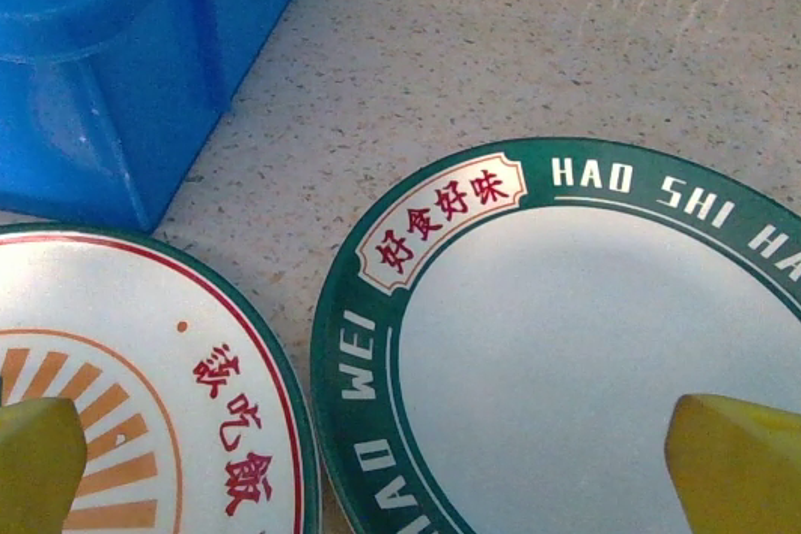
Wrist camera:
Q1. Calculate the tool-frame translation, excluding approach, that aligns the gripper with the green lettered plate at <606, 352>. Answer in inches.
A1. right 3 in and down 2 in

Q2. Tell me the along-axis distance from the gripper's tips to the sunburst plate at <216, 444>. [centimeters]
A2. 4 cm

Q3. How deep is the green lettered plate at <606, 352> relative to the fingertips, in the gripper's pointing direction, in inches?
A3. 3 in

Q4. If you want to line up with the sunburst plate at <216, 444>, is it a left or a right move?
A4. left

